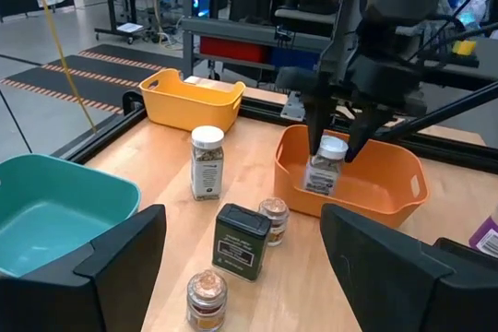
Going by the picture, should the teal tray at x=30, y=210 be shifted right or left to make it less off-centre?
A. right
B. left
A. right
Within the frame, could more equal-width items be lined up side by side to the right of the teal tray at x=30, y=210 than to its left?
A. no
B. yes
B. yes
